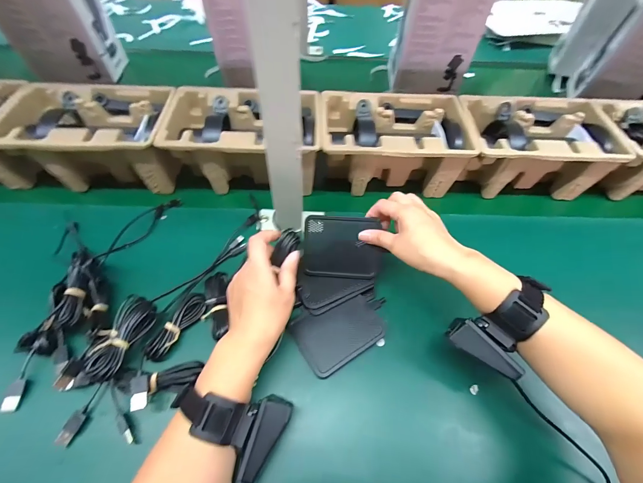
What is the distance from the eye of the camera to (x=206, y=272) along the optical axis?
0.403m

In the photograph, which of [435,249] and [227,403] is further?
[435,249]

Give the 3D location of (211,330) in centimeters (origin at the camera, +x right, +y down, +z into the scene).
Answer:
(-13.5, 11.0, 36.7)

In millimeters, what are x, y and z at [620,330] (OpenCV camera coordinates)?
(557, 167, 557)

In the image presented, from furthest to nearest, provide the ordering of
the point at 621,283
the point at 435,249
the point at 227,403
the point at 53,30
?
1. the point at 53,30
2. the point at 621,283
3. the point at 435,249
4. the point at 227,403

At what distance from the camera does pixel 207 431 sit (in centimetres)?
25.6

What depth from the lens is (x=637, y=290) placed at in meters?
0.540

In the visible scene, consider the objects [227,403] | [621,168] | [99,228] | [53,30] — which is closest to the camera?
[227,403]

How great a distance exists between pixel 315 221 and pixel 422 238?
137 millimetres

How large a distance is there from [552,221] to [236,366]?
0.640 metres

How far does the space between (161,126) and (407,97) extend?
1.259 ft

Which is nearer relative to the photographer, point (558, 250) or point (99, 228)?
point (99, 228)

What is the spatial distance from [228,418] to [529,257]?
2.089ft

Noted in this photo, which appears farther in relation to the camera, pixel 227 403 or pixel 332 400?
pixel 332 400

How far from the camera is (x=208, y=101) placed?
47.0 cm

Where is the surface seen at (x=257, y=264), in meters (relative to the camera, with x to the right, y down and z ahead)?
(-0.066, 0.024, 0.310)

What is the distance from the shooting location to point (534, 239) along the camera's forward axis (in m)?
0.614

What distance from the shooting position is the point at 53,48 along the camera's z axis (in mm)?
650

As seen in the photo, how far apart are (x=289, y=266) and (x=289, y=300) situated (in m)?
0.042

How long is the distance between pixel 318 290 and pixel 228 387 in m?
0.157

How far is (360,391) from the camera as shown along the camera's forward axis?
1.146ft

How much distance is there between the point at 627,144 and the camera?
1.451ft

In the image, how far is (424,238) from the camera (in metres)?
0.321
